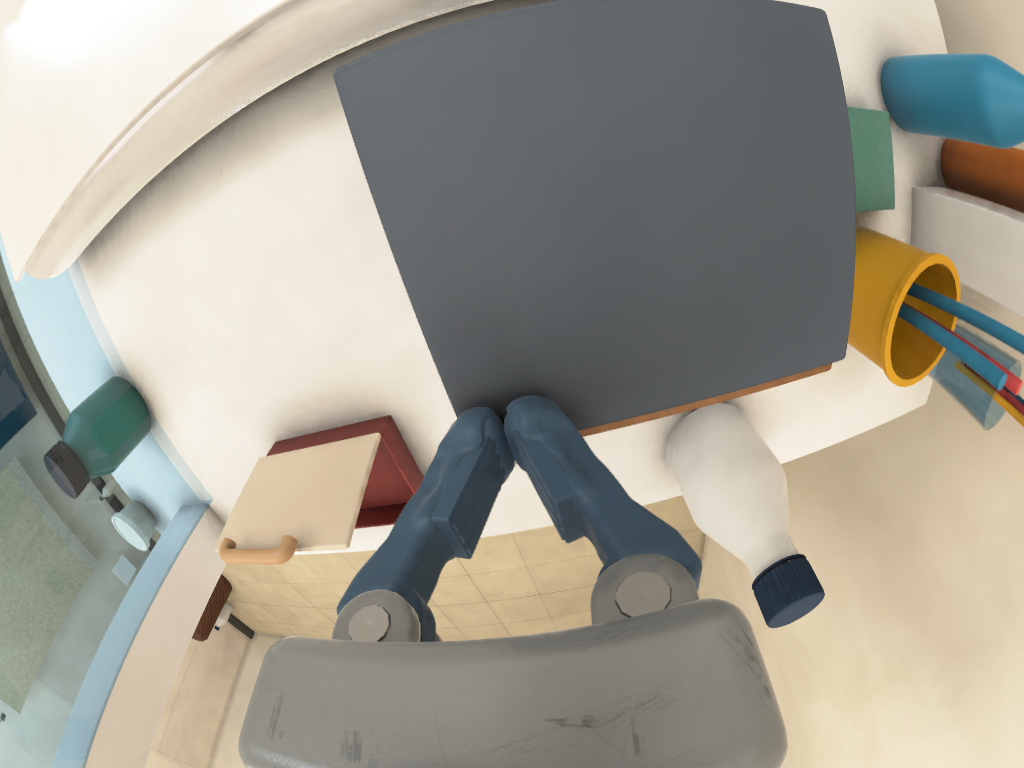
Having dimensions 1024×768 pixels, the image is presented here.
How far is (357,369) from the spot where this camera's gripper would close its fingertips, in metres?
0.209

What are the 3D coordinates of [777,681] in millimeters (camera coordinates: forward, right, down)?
(896, 914, 1024)

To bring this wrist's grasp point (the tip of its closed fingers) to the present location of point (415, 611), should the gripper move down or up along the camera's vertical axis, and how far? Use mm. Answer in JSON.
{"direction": "down", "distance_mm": 31}

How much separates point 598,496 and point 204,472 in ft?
1.536

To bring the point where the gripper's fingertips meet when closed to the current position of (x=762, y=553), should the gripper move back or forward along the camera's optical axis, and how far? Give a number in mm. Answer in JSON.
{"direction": "forward", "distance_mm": 86}

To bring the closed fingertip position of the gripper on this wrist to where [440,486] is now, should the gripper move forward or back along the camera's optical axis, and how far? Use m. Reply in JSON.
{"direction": "back", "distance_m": 0.026}

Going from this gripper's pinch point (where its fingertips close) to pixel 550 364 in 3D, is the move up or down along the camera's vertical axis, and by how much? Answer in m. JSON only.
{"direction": "up", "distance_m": 0.019}

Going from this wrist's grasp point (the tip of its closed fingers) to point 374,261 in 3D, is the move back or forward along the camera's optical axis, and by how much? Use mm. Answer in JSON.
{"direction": "forward", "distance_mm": 129}

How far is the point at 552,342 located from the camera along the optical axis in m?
0.108

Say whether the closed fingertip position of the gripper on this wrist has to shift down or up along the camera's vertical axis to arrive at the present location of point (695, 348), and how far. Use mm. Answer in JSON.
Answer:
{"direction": "up", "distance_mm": 24}

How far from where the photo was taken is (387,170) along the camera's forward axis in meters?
0.084

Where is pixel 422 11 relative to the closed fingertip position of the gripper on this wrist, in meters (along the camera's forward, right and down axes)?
(0.016, -0.045, -0.204)

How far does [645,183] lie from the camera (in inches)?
3.38

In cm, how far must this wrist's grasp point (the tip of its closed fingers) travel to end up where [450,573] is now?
198.7

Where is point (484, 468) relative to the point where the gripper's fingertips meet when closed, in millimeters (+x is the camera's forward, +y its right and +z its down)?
(-20, -6, 8)

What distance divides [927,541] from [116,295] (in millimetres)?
1101

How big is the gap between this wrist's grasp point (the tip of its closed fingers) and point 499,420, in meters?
0.010

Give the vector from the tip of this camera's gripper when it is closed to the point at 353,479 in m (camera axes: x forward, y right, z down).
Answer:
(0.127, -0.105, 0.050)

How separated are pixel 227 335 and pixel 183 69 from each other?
21.6 cm

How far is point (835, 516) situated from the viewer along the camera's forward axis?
645mm
